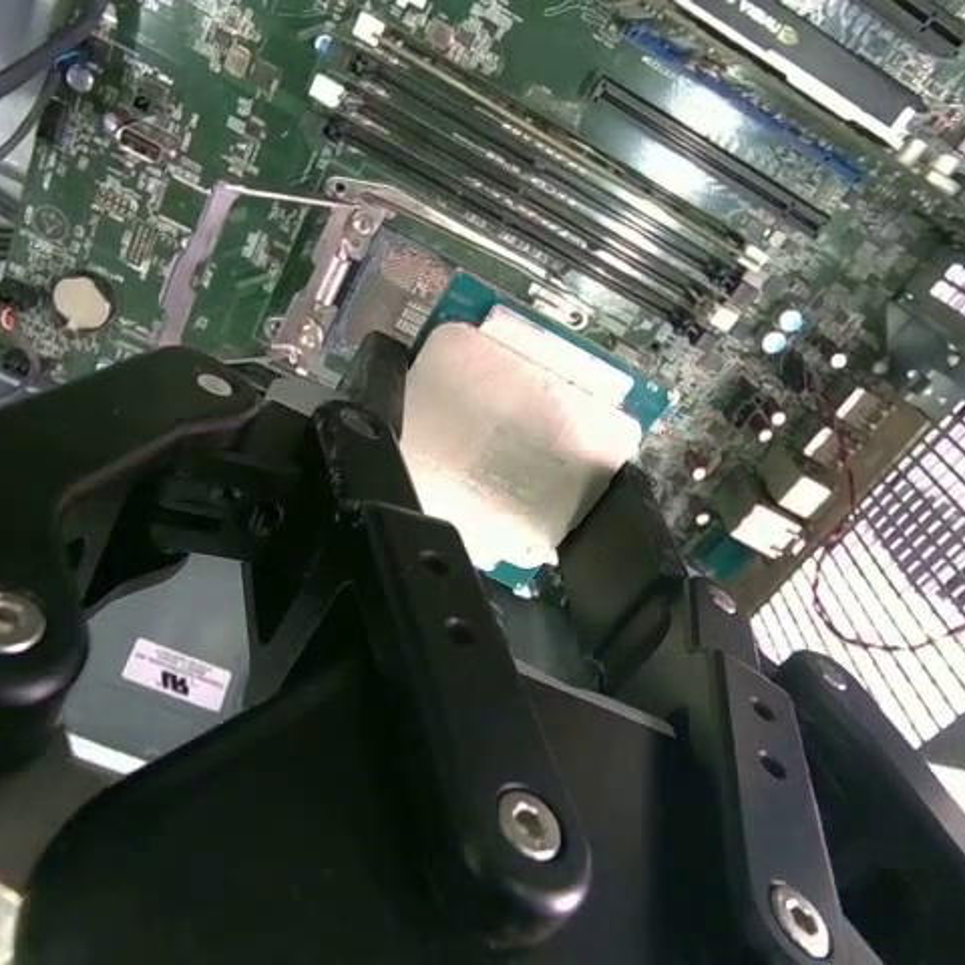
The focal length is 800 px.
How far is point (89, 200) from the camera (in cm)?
27.3
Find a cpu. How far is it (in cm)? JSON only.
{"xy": [509, 453], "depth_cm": 14.3}
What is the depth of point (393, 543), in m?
0.085
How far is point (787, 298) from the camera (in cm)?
28.3
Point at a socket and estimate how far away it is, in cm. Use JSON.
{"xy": [391, 290], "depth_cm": 28.4}
